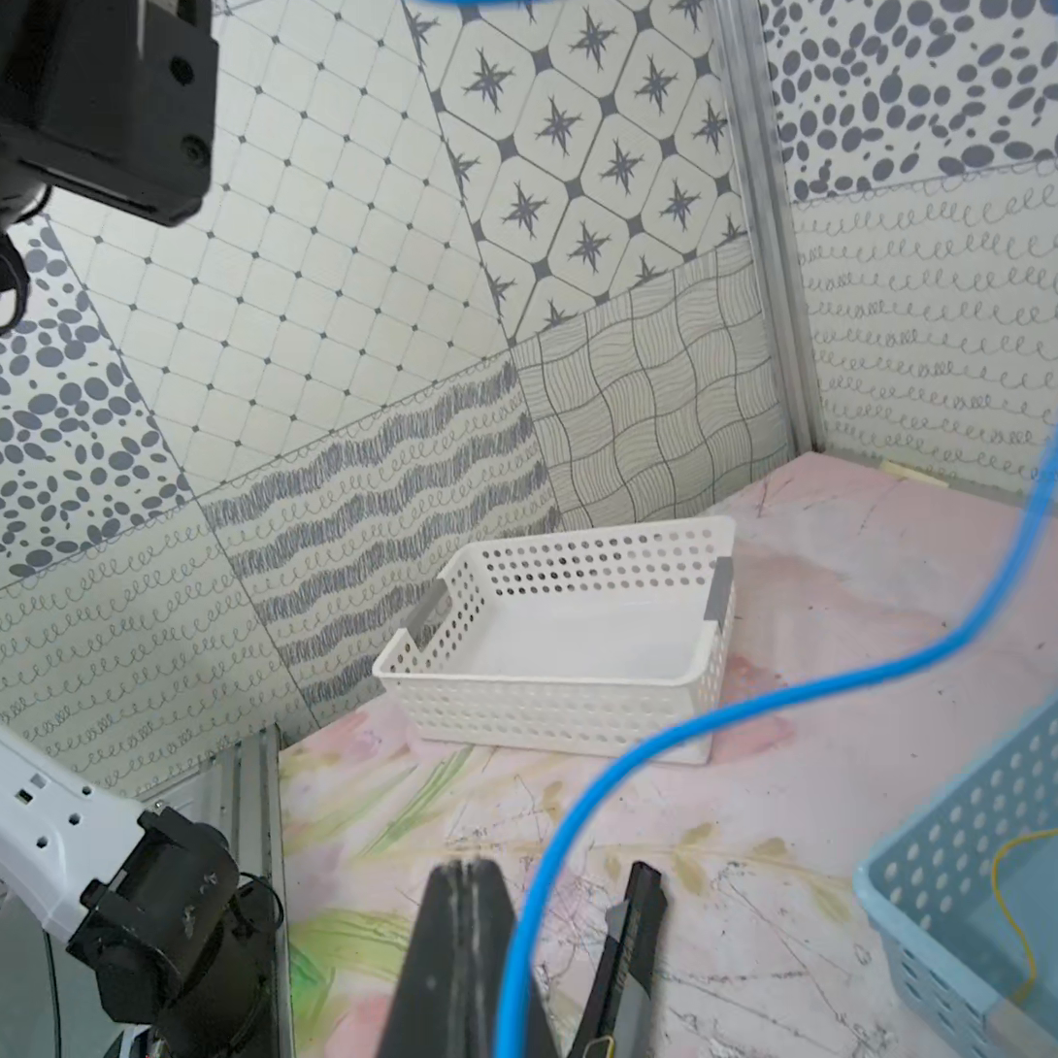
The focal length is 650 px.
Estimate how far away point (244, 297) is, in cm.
60.3
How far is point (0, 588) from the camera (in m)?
0.615
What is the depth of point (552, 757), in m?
0.536
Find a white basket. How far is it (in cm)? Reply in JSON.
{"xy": [564, 640], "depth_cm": 65.5}
